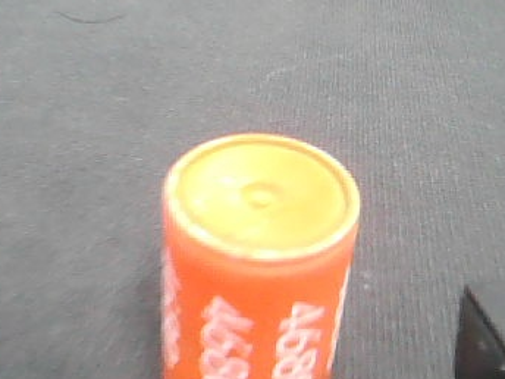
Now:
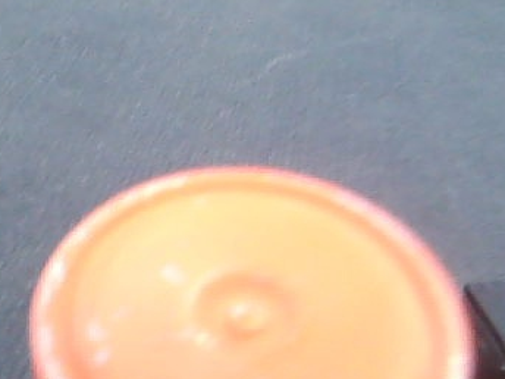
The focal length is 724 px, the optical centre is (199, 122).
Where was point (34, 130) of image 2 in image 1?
[99, 125]
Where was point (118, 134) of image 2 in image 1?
[159, 128]
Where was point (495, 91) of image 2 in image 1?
[437, 95]
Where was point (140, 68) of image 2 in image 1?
[171, 79]
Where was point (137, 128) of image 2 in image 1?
[173, 123]
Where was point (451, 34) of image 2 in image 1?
[407, 51]
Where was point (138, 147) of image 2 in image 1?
[175, 137]
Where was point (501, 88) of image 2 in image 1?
[442, 92]
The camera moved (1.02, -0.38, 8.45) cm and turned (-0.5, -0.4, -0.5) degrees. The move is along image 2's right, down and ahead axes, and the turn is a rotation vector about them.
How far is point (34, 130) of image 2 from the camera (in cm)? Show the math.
Match in image 1: (99, 125)
Lens distortion: small
Without the rotation = (99, 125) rotated by (0.5, 0.4, 0.5) degrees = (104, 118)
Disparity in x = 104 - 34 = 70 px
Pixels from centre = 104 - 199 = -95 px
Depth = (focal length * move right - pixels from centre * move ahead) / disparity = (724 * 1.02 - (-95) * 8.45) / 70 = (738.48 - (-802.75)) / 70 = 1541.23 / 70 = 22.0 cm
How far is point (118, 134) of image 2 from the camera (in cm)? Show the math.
Match in image 1: (159, 128)
Lens distortion: small
Without the rotation = (159, 128) rotated by (0.5, 0.4, 0.5) degrees = (164, 121)
Disparity in x = 164 - 118 = 46 px
Pixels from centre = 164 - 199 = -35 px
Depth = (focal length * move right - pixels from centre * move ahead) / disparity = (724 * 1.02 - (-35) * 8.45) / 46 = (738.48 - (-295.75)) / 46 = 1034.23 / 46 = 22.5 cm
